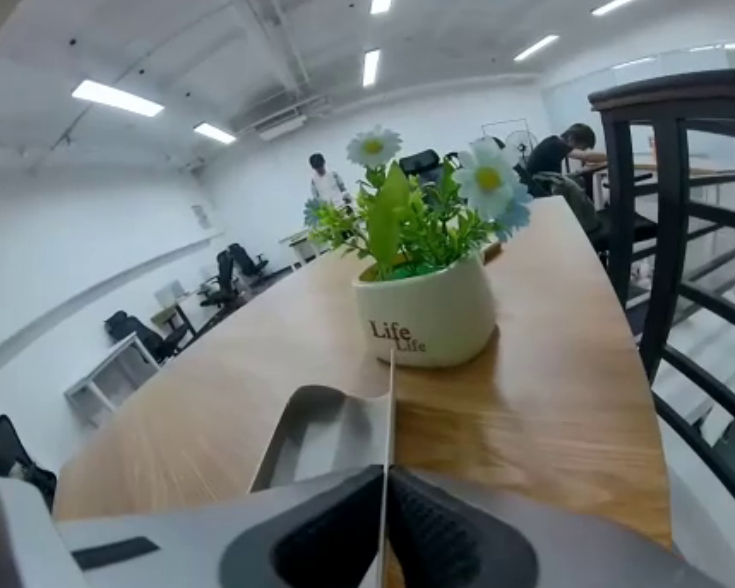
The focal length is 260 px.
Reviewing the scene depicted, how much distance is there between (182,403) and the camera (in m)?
0.322

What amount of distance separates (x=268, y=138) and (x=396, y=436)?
5.976 metres

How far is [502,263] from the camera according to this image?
1.153ft

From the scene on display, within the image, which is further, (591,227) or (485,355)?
(591,227)

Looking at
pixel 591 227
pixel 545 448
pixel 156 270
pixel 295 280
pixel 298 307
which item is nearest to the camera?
pixel 545 448

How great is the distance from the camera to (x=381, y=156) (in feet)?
0.573

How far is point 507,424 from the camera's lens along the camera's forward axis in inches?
5.25

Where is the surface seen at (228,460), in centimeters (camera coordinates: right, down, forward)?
(-12.9, 14.3, 19.0)

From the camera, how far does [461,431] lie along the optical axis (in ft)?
0.470

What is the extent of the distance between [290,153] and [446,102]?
3.276 metres

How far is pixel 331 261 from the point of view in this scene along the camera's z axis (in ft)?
2.590

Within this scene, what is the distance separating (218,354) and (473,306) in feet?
1.472

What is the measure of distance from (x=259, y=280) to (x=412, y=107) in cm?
486.6

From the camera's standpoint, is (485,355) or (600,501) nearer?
(600,501)

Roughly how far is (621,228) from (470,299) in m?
0.589

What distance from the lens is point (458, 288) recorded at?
19.2cm

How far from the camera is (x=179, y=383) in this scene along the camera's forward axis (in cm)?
40.0

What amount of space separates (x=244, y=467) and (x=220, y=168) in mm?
6296

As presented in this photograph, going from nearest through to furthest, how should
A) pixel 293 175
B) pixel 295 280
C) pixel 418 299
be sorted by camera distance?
pixel 418 299 < pixel 295 280 < pixel 293 175

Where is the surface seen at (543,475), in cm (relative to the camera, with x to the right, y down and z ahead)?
(9.2, 9.3, 9.6)

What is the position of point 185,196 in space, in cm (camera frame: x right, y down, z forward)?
(-345.2, -194.9, 445.1)

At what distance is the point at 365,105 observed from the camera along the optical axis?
4.719m

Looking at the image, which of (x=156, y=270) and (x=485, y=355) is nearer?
(x=485, y=355)
